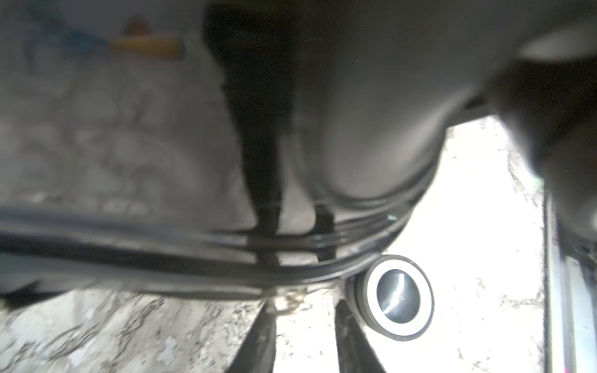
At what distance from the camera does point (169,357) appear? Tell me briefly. About 5.9in.
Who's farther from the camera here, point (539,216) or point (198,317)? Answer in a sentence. It's point (539,216).
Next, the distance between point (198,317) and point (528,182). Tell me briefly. ~16.7in
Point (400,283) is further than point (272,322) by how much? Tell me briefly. Approximately 3.2in.
